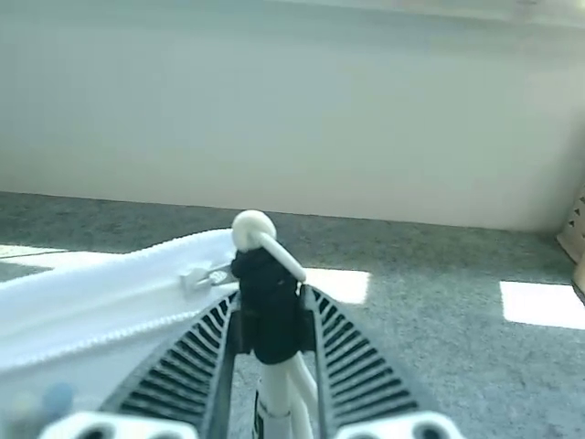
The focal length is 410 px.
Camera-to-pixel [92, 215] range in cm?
approximately 48.3 centimetres

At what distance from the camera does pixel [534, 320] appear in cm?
approximately 37.6 centimetres

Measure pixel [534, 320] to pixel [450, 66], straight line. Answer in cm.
approximately 25.6 centimetres

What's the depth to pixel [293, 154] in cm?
approximately 47.2 centimetres

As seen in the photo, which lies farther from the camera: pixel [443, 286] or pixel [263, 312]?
pixel [443, 286]

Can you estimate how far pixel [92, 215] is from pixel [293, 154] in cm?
approximately 24.6 centimetres

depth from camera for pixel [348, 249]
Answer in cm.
approximately 45.3 centimetres

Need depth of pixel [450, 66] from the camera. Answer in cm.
approximately 41.5 centimetres

